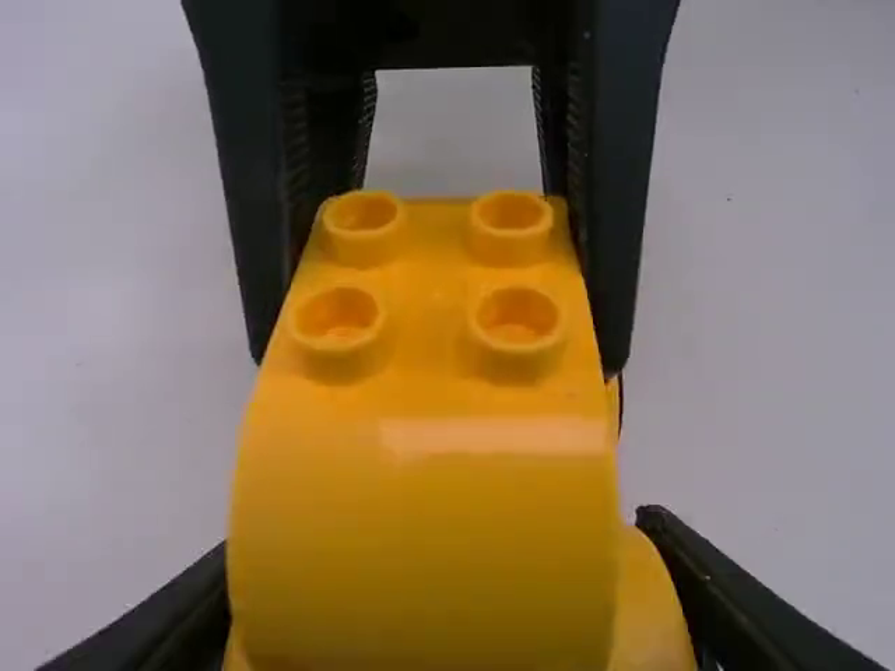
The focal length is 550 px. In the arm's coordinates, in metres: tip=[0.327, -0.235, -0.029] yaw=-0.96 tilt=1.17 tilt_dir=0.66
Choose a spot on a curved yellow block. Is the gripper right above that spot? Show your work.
Curved yellow block: pixel (490, 441)
Going straight down, the gripper lands at: (462, 538)
Error right in the image ≈ 0.008 m
Error up in the image ≈ -0.012 m, ignoring height (the point only appears above the landing spot because of the viewpoint)
Image right, in the arm's axes = (cos(yaw), sin(yaw)) = (cos(-0.96), sin(-0.96)) = (0.574, -0.819)
Image up, in the arm's axes = (-sin(yaw), cos(yaw)) = (0.819, 0.574)
Move = error right × image right + error up × image up = 0.008 × (0.574, -0.819) + (-0.012) × (0.819, 0.574) = (-0.005, -0.013) m
Goal = tip + move = (0.327, -0.235) + (-0.005, -0.013) = (0.322, -0.248) m
Distance to move = √((-0.005)² + (-0.013)²) = 0.014 m
Lined up (within 0.02 m)? 0.014 < 0.02, so yes
